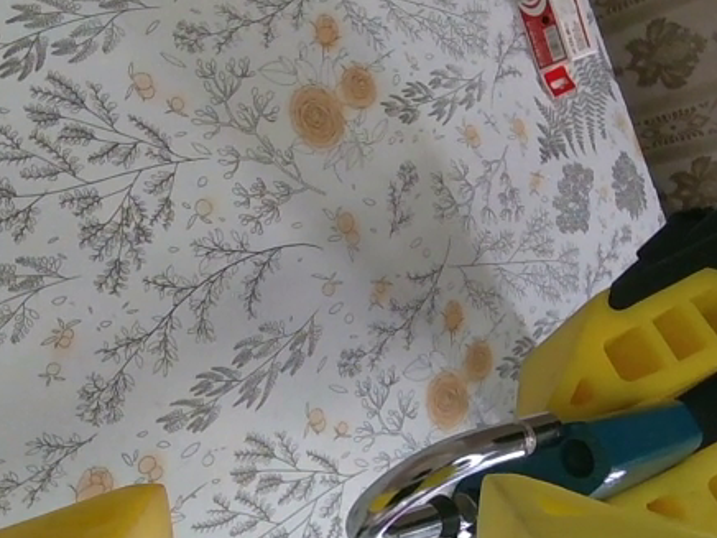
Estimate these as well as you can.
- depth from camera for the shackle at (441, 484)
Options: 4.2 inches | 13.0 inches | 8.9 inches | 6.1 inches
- 4.2 inches
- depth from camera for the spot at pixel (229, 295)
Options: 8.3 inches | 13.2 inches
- 13.2 inches
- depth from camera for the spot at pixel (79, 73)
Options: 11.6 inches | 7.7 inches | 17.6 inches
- 11.6 inches
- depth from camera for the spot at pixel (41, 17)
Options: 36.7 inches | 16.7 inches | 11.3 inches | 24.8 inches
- 11.3 inches
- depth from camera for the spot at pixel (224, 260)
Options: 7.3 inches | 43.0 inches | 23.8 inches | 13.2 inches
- 13.2 inches
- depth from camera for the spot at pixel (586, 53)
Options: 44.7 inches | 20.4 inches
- 20.4 inches
